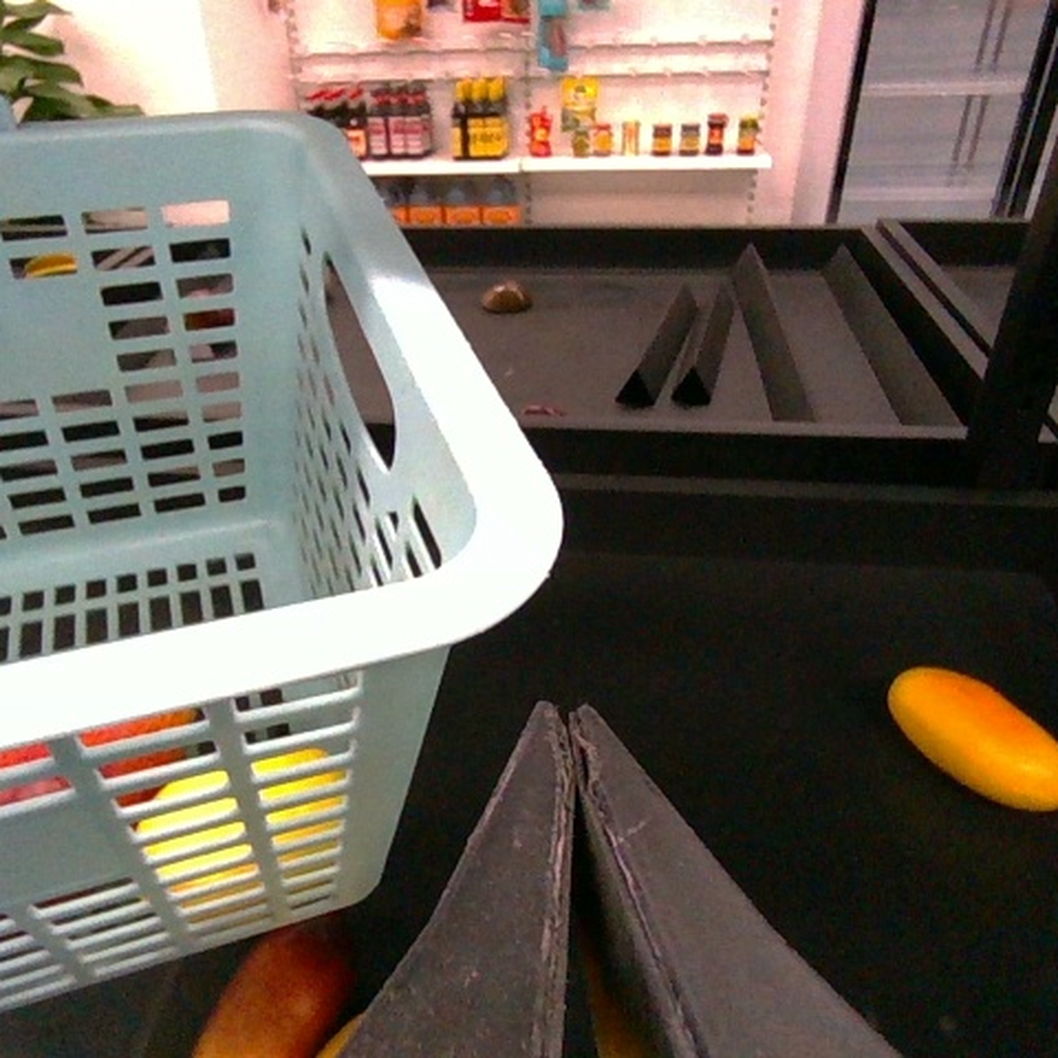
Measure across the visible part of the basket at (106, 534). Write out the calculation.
True span: about 30.1 cm
Edges: (173, 117), (173, 957)
Span in the image = 957 - 117 = 840 px
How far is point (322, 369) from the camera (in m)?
0.325
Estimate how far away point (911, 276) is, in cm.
118.3
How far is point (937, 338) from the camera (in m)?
1.041
